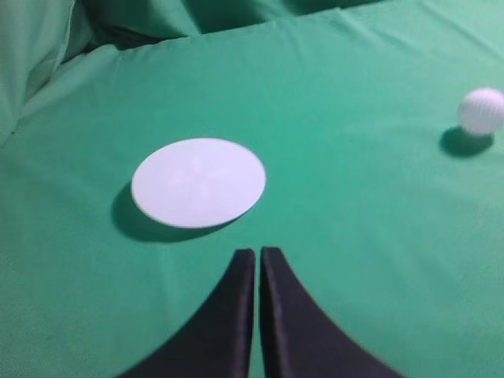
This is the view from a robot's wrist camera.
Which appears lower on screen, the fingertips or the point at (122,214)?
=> In the picture, the fingertips appear lower than the point at (122,214).
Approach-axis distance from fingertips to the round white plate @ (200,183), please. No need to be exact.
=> 22 cm along the approach axis.
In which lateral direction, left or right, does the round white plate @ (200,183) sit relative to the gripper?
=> Left, judging by the image.
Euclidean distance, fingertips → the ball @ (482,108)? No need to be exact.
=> Estimated at 30 cm.
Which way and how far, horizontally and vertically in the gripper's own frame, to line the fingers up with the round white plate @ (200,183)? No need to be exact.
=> Move 5 cm left and 6 cm down.
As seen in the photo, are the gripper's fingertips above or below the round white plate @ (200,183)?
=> The gripper's fingertips appear below the round white plate @ (200,183) in the photo.
